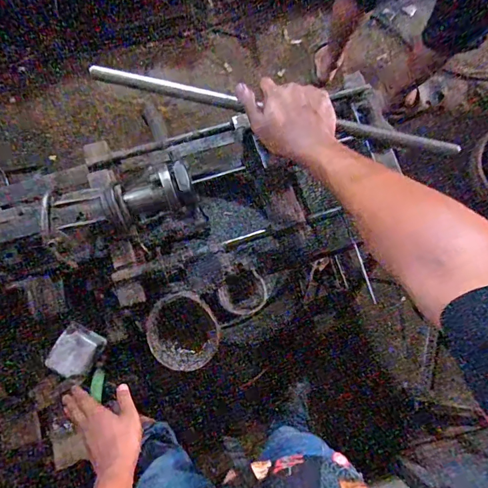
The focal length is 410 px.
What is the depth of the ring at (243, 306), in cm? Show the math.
Edges: (222, 306), (266, 284)
Actual span ≈ 8.7 cm
Apparent span = √((266 - 222)² + (306 - 284)²) = 49 px
Depth = focal length × actual span / apparent span = 410 × 8.7 / 49 = 72.8 cm
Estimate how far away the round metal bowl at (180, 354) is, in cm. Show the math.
Edges: (184, 290), (184, 372)
Actual span ≈ 13.8 cm
Apparent span = 372 - 290 = 82 px
Depth = focal length × actual span / apparent span = 410 × 13.8 / 82 = 69.0 cm
